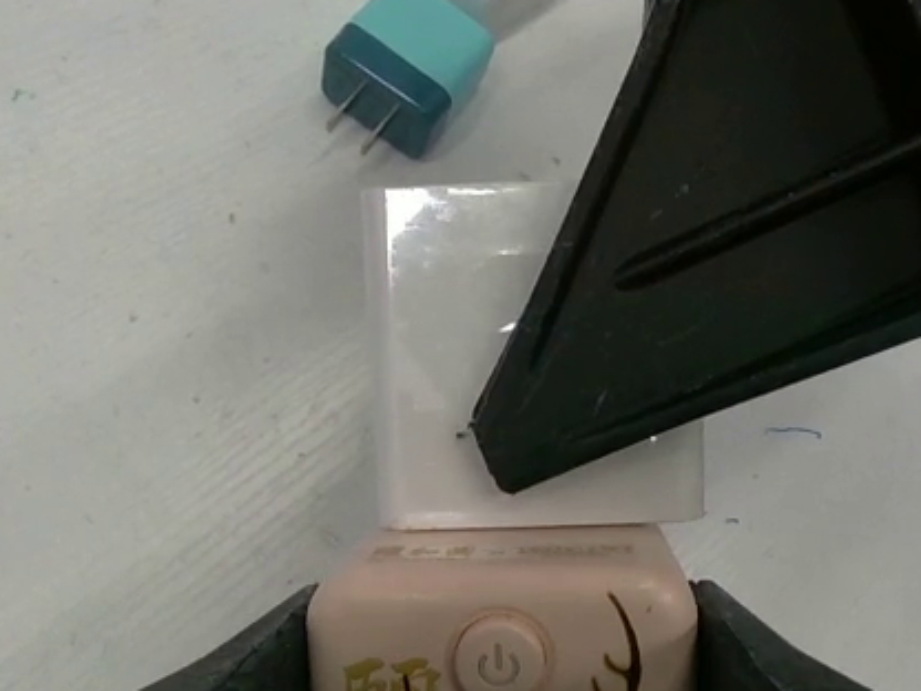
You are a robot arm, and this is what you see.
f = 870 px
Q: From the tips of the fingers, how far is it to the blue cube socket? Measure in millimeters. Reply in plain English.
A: Straight-line range from the fingertips to the blue cube socket: 201 millimeters.
